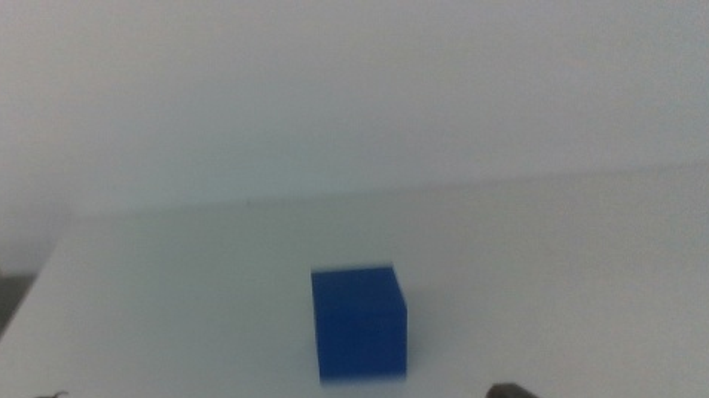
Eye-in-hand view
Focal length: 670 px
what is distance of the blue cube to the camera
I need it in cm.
37.3
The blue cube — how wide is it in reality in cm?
5.0
